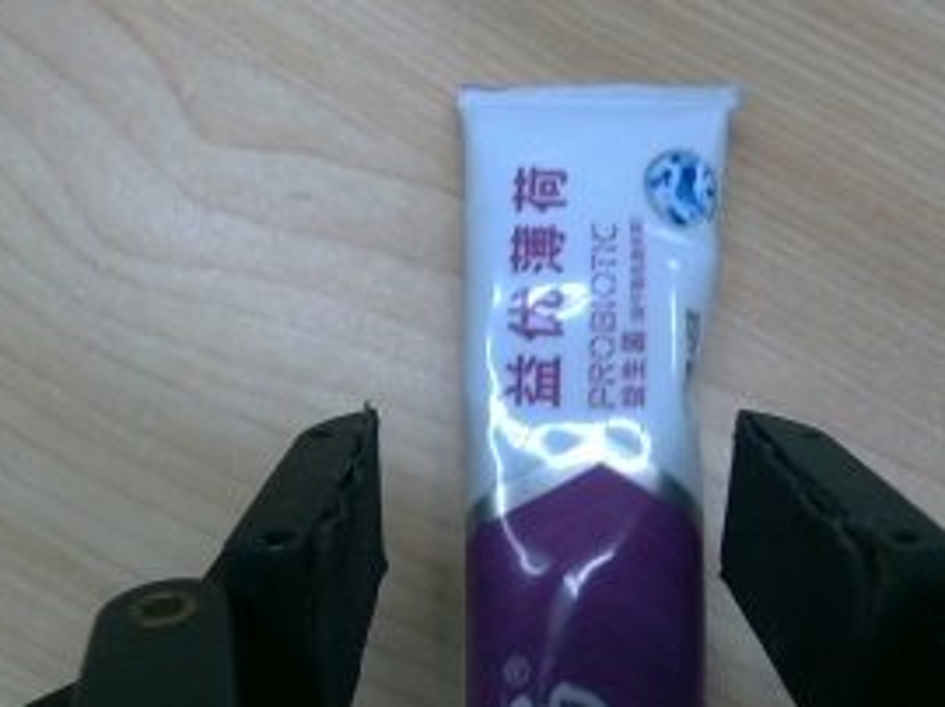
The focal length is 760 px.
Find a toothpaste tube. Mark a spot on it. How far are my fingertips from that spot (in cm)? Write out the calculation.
Where the fingertips would meet: pixel (551, 478), depth: about 11.2 cm
Toothpaste tube: pixel (593, 159), depth: about 11.8 cm
Forward = object depth - fingertip depth = 11.8 - 11.2 = 0.6 cm
Right of the fingertips: about 0.7 cm
Down from the fingertips: about -4.9 cm
Total distance = sqrt(forward^2 + right^2 + down^2) = sqrt(0.6^2 + 0.7^2 + (-4.9)^2) = 5.0 cm
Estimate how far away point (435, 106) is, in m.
0.134
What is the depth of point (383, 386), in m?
0.128
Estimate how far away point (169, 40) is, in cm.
13.6
